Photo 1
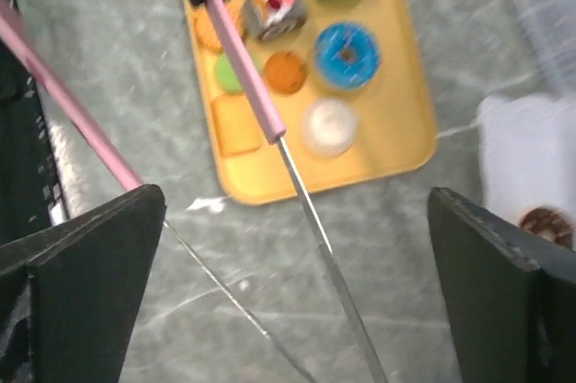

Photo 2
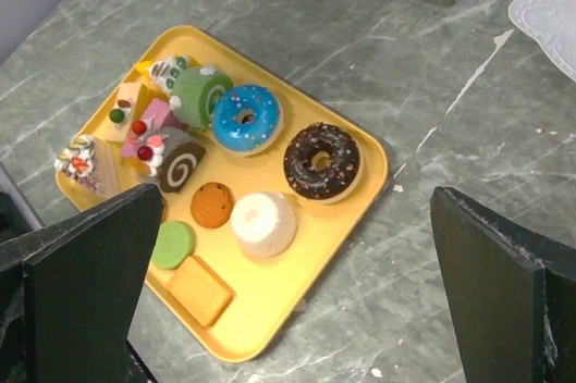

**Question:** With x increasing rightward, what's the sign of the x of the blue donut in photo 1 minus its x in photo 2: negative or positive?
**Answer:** positive

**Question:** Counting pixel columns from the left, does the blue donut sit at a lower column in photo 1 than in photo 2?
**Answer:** no

